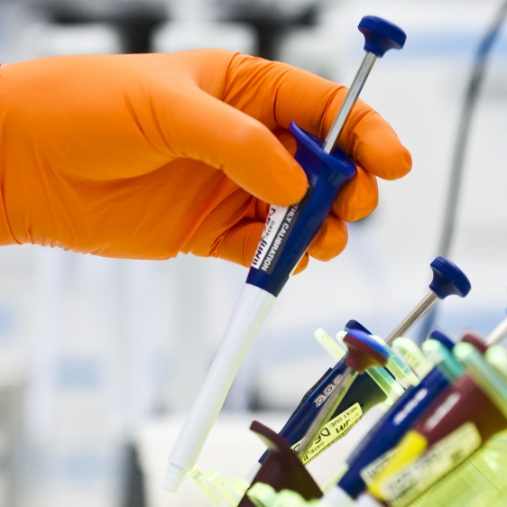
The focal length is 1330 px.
- Please report the distance between the lens and the pipette at (279, 254). Give it in inches. Reply in plain English.
- Somewhere near 20.5 in.
- Checking: how far is the pipette shaft at (349, 100) from my camera right now (inches)? Reply in plain English.
- That's 20.7 in.
- Estimate the real-world distance between the pipette at (279, 254) and the pipette shaft at (349, 100). Give it in inches. Reply in plain English.
- approx 2.6 in
- Tell me the distance from the viewpoint to pixel (291, 172). Give it in inches. Reply in plain English.
- I'd say 20.6 in.
- Is pixel (38, 136) out past 10 in from the camera?
- yep
- For this image, is pixel (303, 185) less than 9 in away from the camera?
- nope
- Is it more than 10 in from the camera to pixel (145, 131)?
- yep
